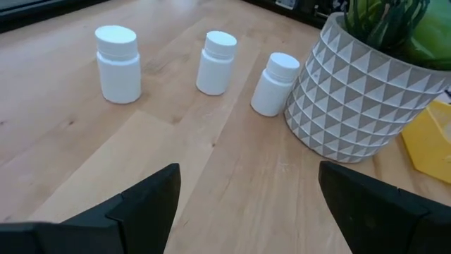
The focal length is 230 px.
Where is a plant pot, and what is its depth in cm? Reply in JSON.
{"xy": [361, 94], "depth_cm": 20.8}
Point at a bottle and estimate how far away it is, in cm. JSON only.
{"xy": [118, 55], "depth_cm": 21.0}
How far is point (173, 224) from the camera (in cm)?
17.4
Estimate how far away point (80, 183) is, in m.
0.177
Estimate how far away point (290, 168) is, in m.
0.242
